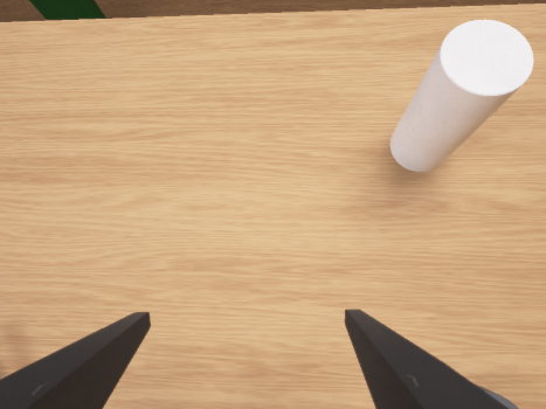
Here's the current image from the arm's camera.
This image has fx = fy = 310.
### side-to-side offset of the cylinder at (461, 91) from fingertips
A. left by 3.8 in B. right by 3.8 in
B. right by 3.8 in

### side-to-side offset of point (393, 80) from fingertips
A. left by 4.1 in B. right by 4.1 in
B. right by 4.1 in

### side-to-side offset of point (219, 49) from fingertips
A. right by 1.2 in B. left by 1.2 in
B. left by 1.2 in

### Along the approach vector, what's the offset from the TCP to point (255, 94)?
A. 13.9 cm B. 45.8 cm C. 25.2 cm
A. 13.9 cm

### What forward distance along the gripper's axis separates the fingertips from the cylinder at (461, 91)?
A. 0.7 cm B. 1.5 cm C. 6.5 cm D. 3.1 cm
D. 3.1 cm

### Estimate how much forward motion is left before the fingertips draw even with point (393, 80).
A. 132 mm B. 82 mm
A. 132 mm

